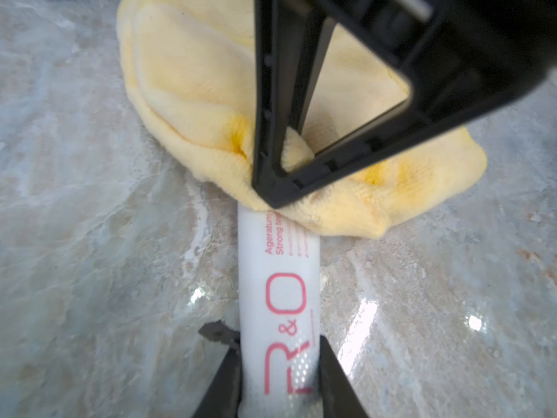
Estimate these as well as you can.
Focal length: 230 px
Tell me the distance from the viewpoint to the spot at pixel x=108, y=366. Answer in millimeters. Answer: It's roughly 90 millimeters from the lens.
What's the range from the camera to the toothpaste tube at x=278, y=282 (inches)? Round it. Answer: Its depth is about 3 inches.
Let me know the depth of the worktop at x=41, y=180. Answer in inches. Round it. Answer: About 4 inches from the camera.
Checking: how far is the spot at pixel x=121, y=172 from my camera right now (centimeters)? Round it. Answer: It's about 12 centimeters away.
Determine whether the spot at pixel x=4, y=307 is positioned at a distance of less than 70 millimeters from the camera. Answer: No.
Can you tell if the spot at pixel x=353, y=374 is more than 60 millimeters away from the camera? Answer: Yes.
